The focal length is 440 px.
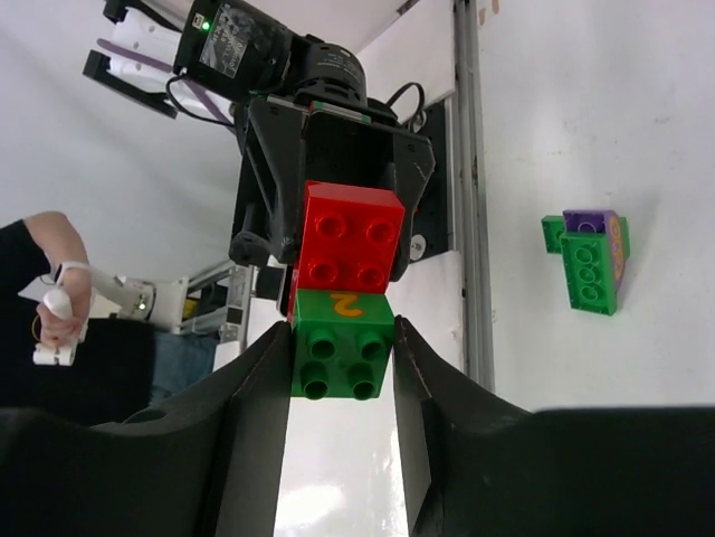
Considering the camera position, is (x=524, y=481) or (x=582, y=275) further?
(x=582, y=275)

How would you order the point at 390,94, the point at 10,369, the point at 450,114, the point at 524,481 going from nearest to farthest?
the point at 524,481 < the point at 450,114 < the point at 390,94 < the point at 10,369

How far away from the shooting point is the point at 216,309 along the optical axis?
93.9 centimetres

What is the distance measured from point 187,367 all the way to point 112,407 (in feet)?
0.561

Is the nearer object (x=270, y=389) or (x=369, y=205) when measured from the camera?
(x=270, y=389)

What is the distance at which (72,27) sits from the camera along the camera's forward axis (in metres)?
0.767

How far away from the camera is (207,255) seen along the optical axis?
1.597 m

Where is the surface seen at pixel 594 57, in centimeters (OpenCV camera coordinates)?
(21.2, -19.3, 39.4)

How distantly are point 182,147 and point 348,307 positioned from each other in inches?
41.73

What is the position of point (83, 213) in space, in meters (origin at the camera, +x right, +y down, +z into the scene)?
(-0.849, -0.179, 1.343)

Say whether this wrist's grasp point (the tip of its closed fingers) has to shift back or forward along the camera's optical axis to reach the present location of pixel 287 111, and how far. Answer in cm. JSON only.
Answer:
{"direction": "forward", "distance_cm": 4.0}

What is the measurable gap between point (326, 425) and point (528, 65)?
47.5cm

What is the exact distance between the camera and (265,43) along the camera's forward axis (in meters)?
0.255

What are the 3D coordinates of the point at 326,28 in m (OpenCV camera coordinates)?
(-0.053, -0.388, 0.700)

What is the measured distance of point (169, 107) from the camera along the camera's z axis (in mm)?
483

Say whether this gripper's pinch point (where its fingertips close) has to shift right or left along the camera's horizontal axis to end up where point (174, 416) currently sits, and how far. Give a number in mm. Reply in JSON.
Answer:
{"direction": "left", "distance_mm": 25}

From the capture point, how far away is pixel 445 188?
49.5cm

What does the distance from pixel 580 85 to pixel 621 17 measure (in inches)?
2.46

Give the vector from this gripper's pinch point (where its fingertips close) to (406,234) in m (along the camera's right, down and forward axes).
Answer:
(0.022, -0.033, 0.010)

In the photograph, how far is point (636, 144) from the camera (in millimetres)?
347

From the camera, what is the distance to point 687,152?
1.041 ft

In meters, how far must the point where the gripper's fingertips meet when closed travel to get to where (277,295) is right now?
0.157

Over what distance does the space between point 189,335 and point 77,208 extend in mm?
627

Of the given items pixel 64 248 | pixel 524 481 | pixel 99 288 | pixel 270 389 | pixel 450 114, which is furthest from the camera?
pixel 99 288

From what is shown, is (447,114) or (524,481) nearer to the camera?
(524,481)

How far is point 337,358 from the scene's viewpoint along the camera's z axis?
135 mm

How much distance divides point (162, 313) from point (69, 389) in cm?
25.8
